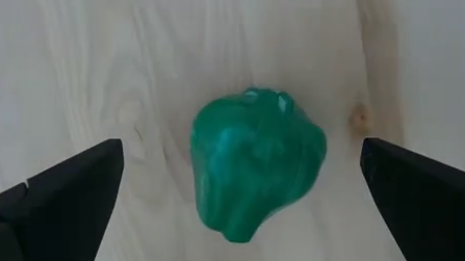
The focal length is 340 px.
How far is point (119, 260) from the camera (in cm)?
16.0
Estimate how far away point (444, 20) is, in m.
0.126
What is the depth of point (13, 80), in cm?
15.9
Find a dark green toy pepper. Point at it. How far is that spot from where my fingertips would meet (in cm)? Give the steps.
Where the fingertips would meet: at (246, 156), depth ≈ 11.0 cm
Dark green toy pepper: at (257, 151), depth ≈ 10.7 cm
Forward = object depth - fingertip depth = 10.7 - 11.0 = -0.3 cm
Right of the fingertips ≈ 0.3 cm
Down from the fingertips ≈ -0.2 cm
Distance = √(forward² + right² + down²) = √((-0.3)² + 0.3² + (-0.2)²) = 0.5 cm
